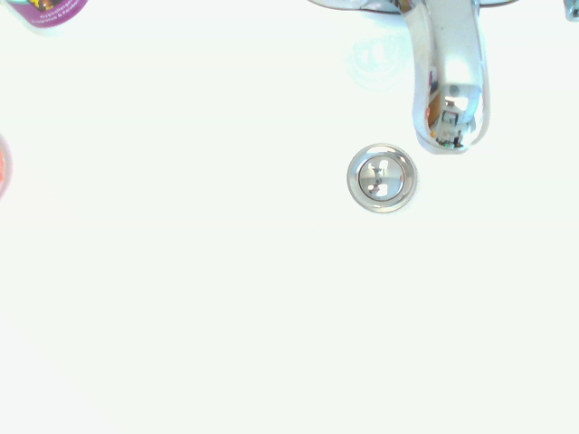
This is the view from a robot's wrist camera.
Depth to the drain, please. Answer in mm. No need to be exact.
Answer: 457 mm
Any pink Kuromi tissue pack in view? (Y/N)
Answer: N
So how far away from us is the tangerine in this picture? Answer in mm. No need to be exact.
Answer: Not visible
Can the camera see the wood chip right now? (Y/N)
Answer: N
